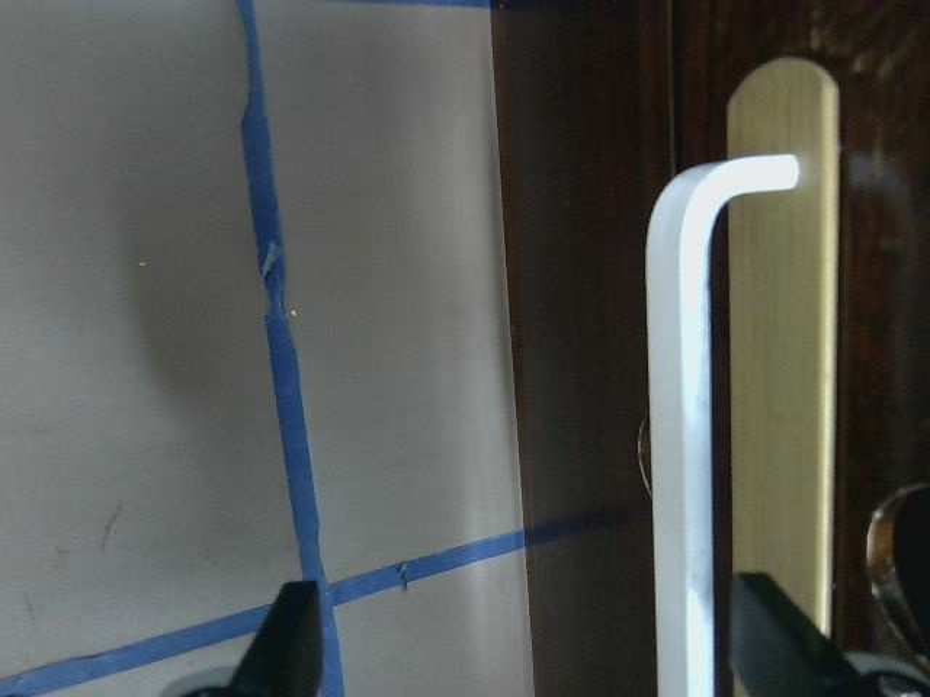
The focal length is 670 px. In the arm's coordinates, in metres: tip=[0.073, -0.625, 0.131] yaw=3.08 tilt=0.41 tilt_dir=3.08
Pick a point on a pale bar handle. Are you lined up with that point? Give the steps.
Pale bar handle: at (683, 436)
Where the gripper would land: (371, 455)
Offset right in the picture ≈ 0.030 m
Offset up in the picture ≈ 0.039 m
Picture right, in the arm's axes = (cos(yaw), sin(yaw)) = (cos(3.08), sin(3.08)) = (-0.998, 0.062)
Picture up, in the arm's axes = (-sin(yaw), cos(yaw)) = (-0.062, -0.998)
Move = offset right × picture right + offset up × picture up = 0.030 × (-0.998, 0.062) + 0.039 × (-0.062, -0.998) = (-0.032, -0.037) m
Target = tip + move = (0.073, -0.625) + (-0.032, -0.037) = (0.041, -0.662) m
Length of the move = √((-0.032)² + (-0.037)²) = 0.049 m
Lined up (within 0.02 m)? 0.049 ≥ 0.02, so no
